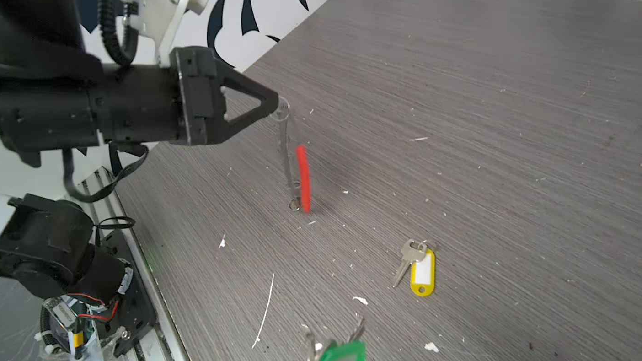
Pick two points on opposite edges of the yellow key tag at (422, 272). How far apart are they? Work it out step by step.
True span ≈ 3.5 cm
Endpoints: (422, 259), (422, 296)
Span in pixels = 296 − 259 = 37 px
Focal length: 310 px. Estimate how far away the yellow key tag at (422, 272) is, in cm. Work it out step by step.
Distance from the camera = focal length × true span / span in pixels = 310 × 3.5 / 37 = 29.3 cm
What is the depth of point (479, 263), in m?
0.297
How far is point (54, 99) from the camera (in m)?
0.199
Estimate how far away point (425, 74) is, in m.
0.469
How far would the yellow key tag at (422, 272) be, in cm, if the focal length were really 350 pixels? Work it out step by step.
Distance from the camera = focal length × true span / span in pixels = 350 × 3.5 / 37 = 33.1 cm
